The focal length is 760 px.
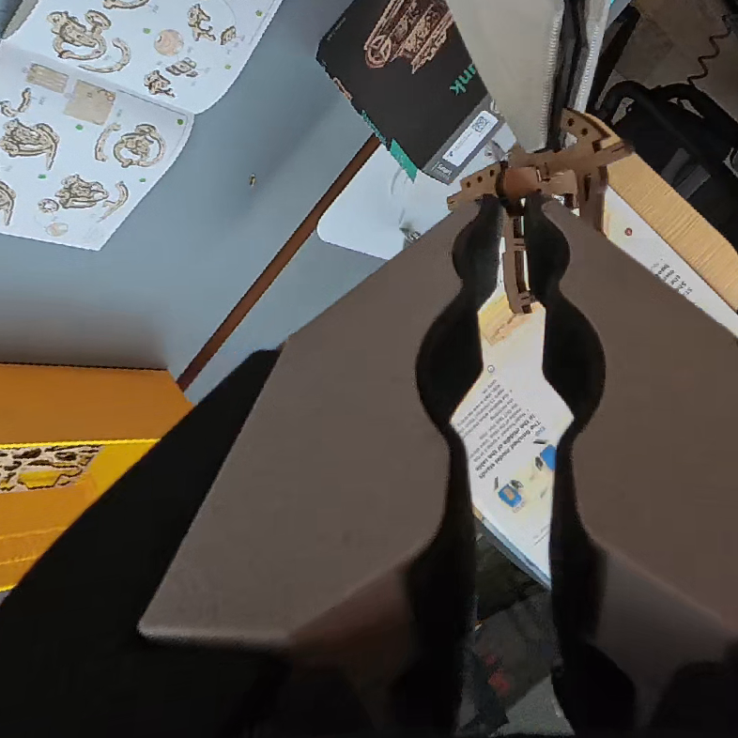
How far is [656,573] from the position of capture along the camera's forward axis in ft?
0.221

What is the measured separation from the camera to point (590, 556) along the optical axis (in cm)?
7.1

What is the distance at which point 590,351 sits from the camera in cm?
9.3

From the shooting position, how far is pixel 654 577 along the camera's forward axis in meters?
0.067

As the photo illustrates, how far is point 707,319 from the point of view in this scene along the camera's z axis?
93mm

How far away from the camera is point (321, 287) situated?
87.1cm
